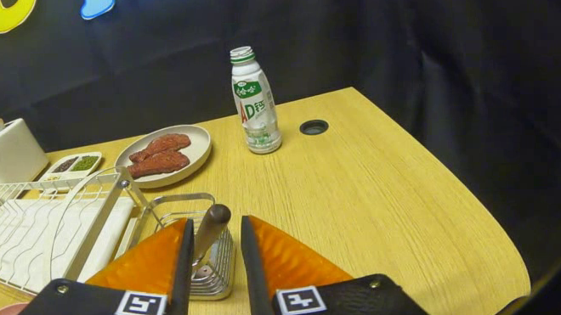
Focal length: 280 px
- Along the viewing direction, how far away is the spot at x=333, y=53?
(A) 24.5 inches (B) 10.8 inches (C) 16.2 inches
- A
- how far away is the plastic bottle at x=255, y=102 from the white toaster at x=2, y=151
(A) 34.0 inches (B) 23.2 inches
- B
- Work out how far the wooden table at x=385, y=221 is from the camera's viewpoint.
(A) 5.6 inches (B) 11.4 inches
- B
